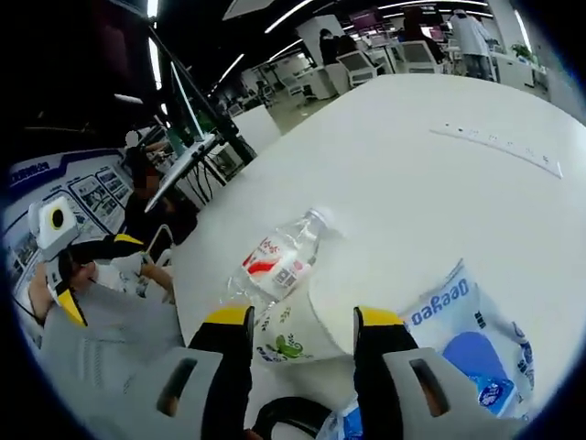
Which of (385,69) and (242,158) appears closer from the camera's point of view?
(242,158)

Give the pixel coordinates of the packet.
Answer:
(463, 317)

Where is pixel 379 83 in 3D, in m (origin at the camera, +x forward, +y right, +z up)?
(0.607, 0.326, 0.581)

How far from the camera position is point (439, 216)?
0.596 feet

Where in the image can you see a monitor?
(197, 115)

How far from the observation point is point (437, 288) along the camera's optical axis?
120 millimetres

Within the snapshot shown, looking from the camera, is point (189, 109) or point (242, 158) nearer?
point (189, 109)

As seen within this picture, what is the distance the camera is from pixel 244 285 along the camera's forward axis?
0.184 metres

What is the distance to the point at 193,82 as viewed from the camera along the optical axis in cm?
41.7

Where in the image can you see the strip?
(500, 147)

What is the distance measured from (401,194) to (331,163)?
16.0cm

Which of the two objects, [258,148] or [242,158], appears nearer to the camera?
[242,158]

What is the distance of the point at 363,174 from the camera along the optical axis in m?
0.289

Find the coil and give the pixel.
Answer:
(284, 417)

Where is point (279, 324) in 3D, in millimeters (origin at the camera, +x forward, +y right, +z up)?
(125, -16, -74)

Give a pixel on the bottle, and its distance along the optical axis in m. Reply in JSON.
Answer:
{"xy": [275, 261], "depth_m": 0.184}

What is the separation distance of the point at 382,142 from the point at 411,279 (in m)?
0.268

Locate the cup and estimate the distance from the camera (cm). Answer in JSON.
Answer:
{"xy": [291, 335], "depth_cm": 11.8}

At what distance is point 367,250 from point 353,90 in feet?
2.555

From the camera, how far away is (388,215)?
21.8 centimetres

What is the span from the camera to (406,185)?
233mm

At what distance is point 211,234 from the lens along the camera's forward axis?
1.303ft

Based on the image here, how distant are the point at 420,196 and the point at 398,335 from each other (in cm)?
19.6
